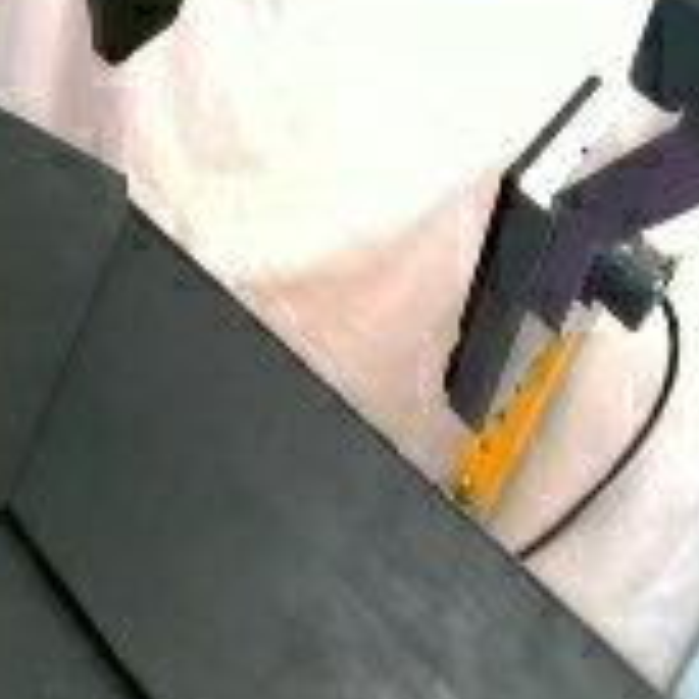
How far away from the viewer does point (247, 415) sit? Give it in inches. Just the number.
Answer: 21.0
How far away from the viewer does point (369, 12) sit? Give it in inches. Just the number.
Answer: 27.1
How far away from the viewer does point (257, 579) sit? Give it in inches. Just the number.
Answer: 18.7
